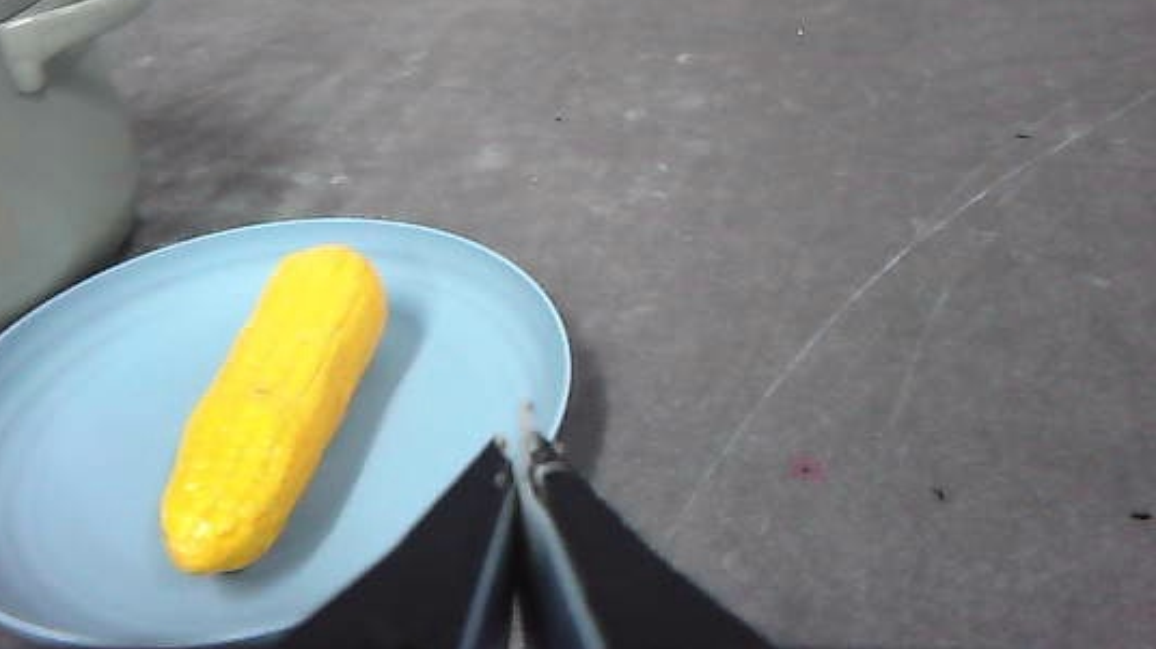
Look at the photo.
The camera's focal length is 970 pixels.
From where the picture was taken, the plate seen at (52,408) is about 326 mm away.
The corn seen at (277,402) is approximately 38 mm in width.
